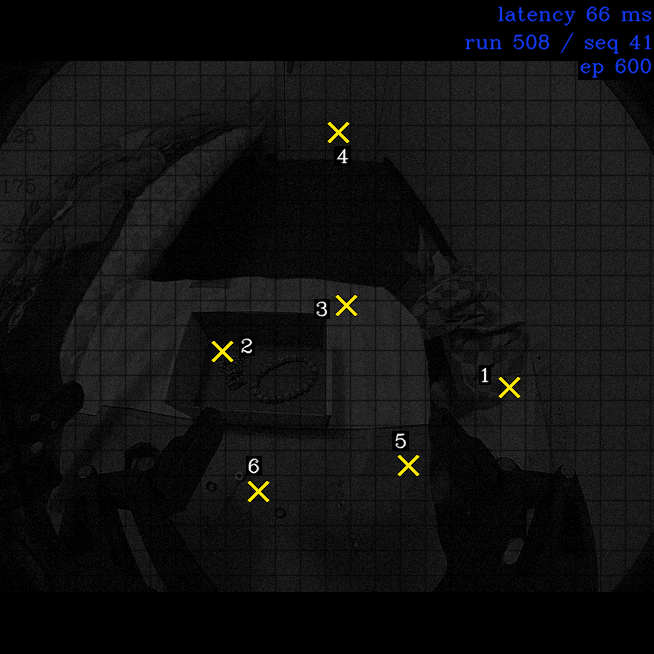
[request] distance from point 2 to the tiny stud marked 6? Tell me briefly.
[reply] The distance of point 2 from the tiny stud marked 6 is about 19.2 centimeters.
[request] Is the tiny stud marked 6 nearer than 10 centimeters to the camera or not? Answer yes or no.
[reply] No.
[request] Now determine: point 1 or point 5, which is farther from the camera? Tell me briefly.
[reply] In this photo, of point 1 and point 5, the more distant one is point 1.
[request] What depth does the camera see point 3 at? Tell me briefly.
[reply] From where the picture was taken, point 3 is about 37.4 centimeters away.
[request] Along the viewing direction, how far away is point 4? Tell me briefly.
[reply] The distance from the camera to point 4 is 156.7 centimeters.
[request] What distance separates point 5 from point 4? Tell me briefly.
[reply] Taking depth into account, point 5 and point 4 are 226.8 centimeters apart.
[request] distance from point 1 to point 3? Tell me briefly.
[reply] The segment joining point 1 and point 3 has a length of 51.1 centimeters.
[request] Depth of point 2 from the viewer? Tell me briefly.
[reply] The estimated depth of point 2 from the camera is 33.1 centimeters.
